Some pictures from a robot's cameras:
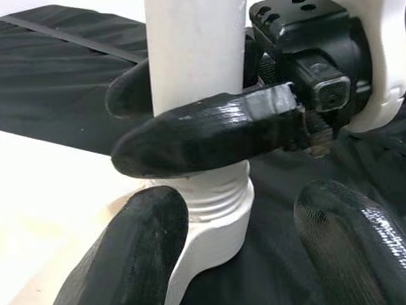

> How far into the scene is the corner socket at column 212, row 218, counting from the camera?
15.4cm
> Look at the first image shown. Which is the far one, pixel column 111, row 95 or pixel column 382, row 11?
Pixel column 111, row 95
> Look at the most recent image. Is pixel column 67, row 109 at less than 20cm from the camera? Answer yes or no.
No
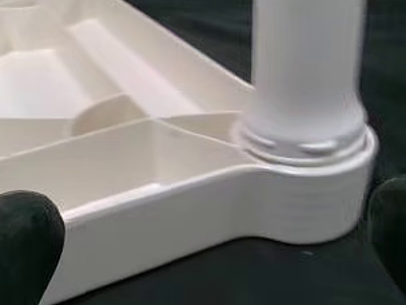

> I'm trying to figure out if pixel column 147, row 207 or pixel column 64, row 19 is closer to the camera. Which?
Pixel column 147, row 207
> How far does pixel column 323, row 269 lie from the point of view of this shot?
19.1cm
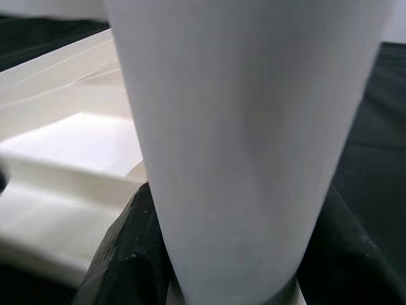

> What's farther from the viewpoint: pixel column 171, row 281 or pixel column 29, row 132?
Pixel column 29, row 132
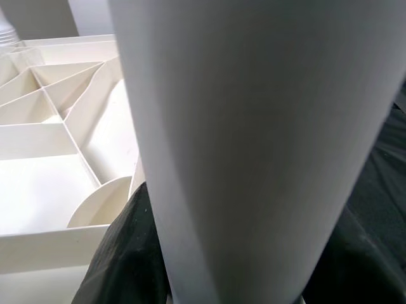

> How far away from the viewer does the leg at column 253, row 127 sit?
5.0cm
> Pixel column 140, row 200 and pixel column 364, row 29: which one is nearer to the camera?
Pixel column 364, row 29
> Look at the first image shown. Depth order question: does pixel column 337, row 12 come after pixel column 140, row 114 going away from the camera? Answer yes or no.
No
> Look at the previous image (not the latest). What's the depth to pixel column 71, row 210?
17.2cm
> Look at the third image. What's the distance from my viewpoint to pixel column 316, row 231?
5.8cm
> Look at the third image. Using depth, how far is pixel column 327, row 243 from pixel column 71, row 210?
16.5cm
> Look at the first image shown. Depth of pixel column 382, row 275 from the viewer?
5.8cm
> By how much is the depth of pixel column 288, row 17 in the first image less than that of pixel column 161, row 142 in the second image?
9.7cm
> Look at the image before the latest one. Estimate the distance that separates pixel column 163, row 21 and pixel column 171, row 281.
5.8cm
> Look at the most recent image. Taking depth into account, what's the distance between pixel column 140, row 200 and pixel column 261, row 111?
3.9cm
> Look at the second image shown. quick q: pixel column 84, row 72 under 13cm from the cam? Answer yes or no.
No
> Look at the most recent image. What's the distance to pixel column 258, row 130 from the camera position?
5.0cm
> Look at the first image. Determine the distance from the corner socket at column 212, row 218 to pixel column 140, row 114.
6.2cm
